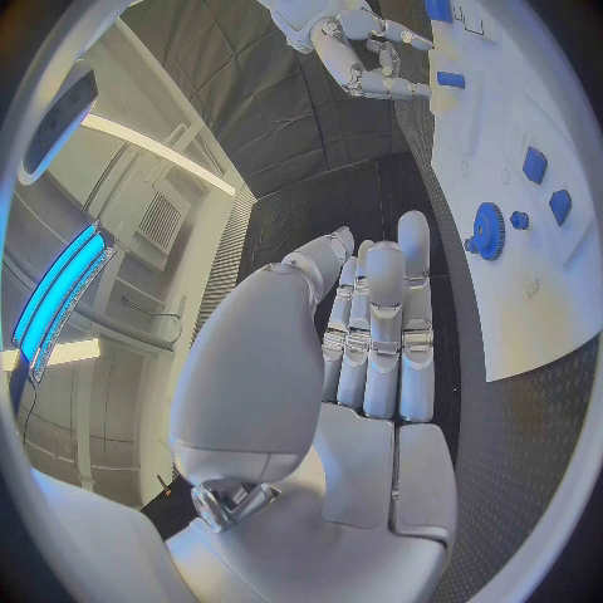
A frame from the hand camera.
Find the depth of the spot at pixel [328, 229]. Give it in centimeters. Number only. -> 92.0
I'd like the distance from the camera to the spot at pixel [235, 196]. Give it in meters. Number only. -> 1.675
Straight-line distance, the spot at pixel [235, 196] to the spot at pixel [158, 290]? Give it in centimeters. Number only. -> 125.0
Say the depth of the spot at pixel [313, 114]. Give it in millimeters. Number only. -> 906
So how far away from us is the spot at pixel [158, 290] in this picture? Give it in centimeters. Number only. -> 155.5
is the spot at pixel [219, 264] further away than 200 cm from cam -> no
